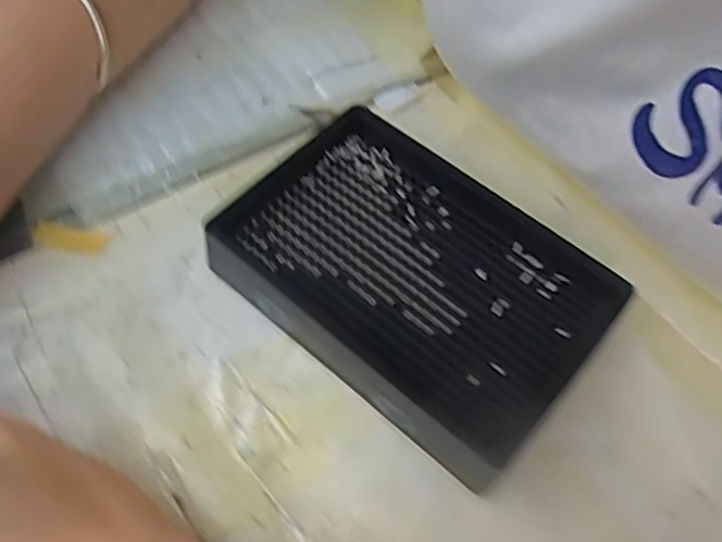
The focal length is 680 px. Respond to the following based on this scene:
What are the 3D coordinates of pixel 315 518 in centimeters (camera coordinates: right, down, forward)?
(-1.5, 8.3, 22.7)

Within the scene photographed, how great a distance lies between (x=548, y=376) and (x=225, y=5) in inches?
9.73

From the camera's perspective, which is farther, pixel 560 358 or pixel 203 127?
pixel 203 127

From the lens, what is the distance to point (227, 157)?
0.304m

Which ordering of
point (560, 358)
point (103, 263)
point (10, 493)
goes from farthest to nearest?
point (103, 263) → point (560, 358) → point (10, 493)

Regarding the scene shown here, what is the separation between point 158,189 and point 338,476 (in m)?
0.146

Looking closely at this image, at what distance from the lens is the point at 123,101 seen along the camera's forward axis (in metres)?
0.310

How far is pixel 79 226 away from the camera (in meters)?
0.282

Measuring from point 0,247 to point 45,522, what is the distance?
14.4cm

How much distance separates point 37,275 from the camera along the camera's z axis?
26.7cm

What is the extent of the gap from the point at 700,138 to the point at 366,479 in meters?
0.154

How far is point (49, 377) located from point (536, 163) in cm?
22.3

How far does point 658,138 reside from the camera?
0.224 m

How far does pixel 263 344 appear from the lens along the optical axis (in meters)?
0.260

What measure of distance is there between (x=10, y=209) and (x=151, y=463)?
0.125m

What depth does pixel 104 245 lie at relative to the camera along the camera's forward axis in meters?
0.277

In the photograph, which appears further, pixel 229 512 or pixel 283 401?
pixel 283 401

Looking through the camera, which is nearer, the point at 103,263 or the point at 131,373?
the point at 131,373

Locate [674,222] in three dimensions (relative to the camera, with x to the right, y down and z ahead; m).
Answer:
(0.105, -0.016, 0.230)

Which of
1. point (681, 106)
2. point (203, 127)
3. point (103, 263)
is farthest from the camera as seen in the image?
point (203, 127)

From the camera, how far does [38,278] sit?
267 mm

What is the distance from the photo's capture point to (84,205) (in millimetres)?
286

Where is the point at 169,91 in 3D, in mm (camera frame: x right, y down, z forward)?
(-91, -84, 317)
